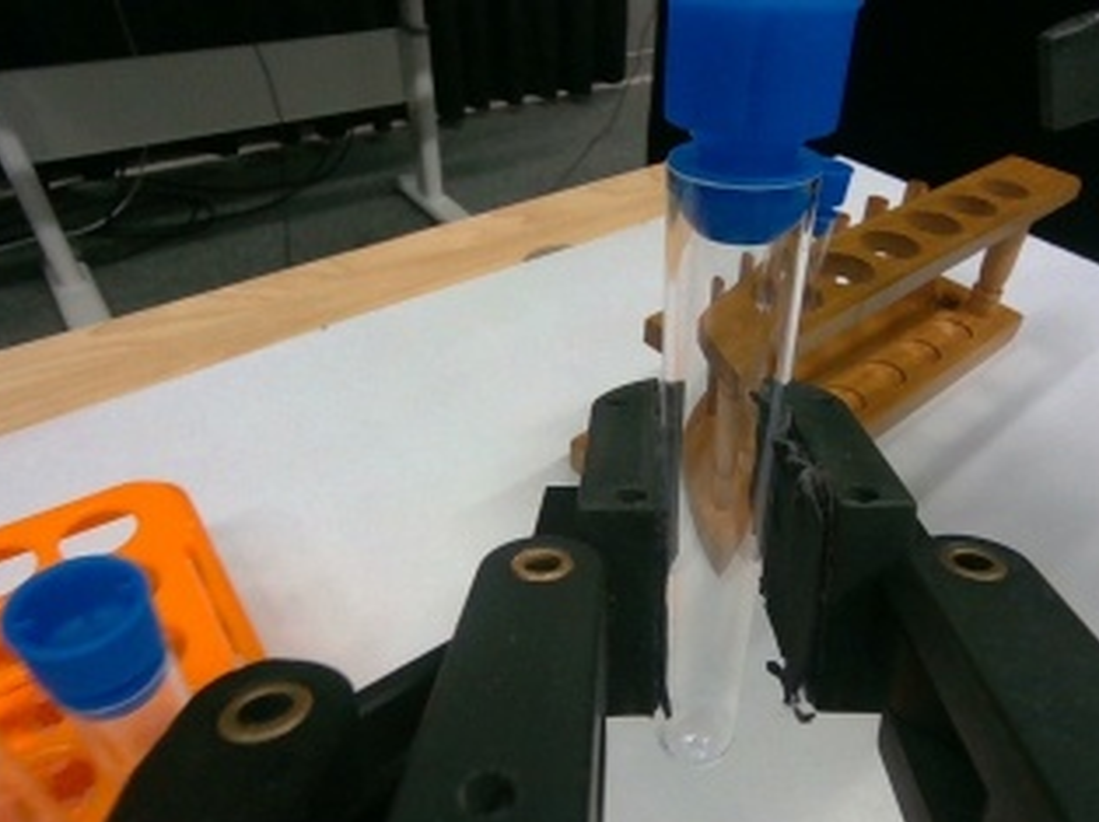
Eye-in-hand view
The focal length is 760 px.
Prompt: What is the real-world size of the blue cap at pixel (x=82, y=627) at its longest? [cm] Number only.
Response: 2

Prompt: How far from the camera would you say the blue cap at pixel (x=82, y=627) is? [cm] Number only.
Response: 10

